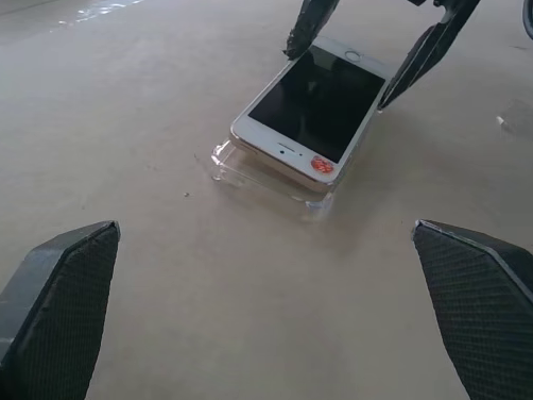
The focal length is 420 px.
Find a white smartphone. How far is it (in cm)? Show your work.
Position in the image: (305, 125)
Endpoints: (270, 83), (362, 135)
Apparent span = sqrt((362 - 270)**2 + (135 - 83)**2) = 106 px
Actual span ~ 5.9 cm
Distance from the camera = focal length * actual span / apparent span = 420 * 5.9 / 106 = 23.4 cm
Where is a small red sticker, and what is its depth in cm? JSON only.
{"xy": [324, 166], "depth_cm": 20.2}
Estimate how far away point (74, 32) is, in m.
0.257
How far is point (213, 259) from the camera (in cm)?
16.3
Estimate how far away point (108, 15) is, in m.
0.279
